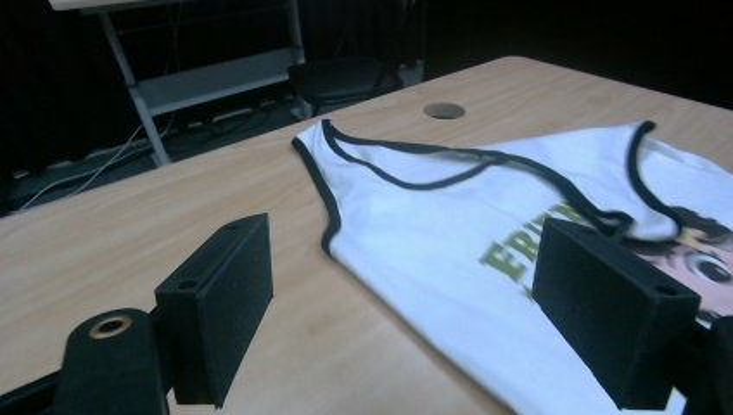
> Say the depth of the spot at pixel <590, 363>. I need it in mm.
Roughly 80 mm.
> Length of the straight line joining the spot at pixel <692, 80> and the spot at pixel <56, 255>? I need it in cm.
Best guess: 87 cm.
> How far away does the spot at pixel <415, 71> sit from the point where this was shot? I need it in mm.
2524 mm, roughly.
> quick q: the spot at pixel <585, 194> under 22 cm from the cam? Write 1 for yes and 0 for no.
0
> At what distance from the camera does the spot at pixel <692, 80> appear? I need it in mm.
It's roughly 609 mm from the lens.
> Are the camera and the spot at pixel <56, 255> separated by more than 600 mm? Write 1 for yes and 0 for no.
0
